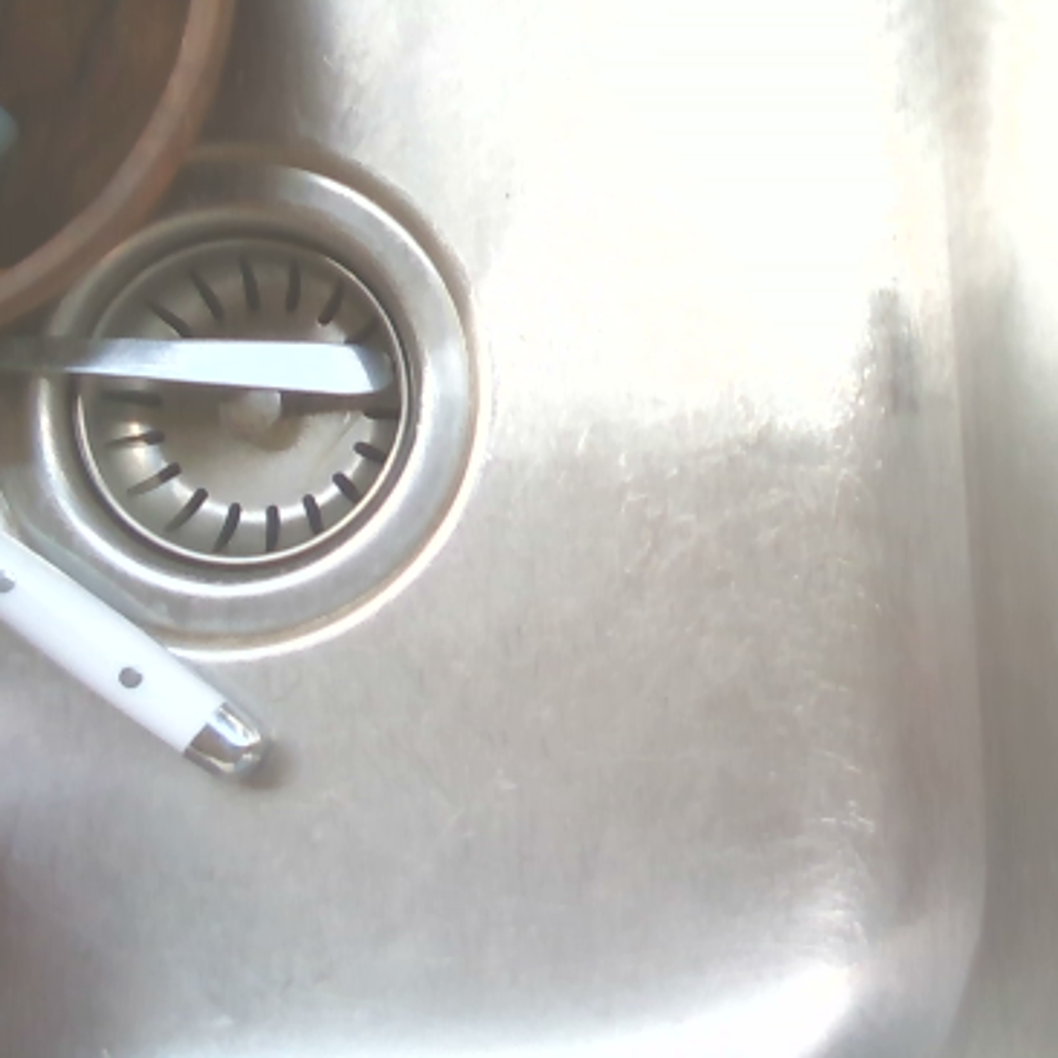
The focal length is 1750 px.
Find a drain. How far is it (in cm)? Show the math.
Location: (258, 478)
Edge pixels: (79, 401), (406, 401)
Apparent size = 406 - 79 = 327 px
Actual size: about 7.7 cm
Distance = focal length * actual size / apparent size = 1750 * 7.7 / 327 = 41.2 cm
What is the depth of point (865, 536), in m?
0.398
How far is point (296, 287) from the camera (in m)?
0.418
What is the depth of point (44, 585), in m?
0.390
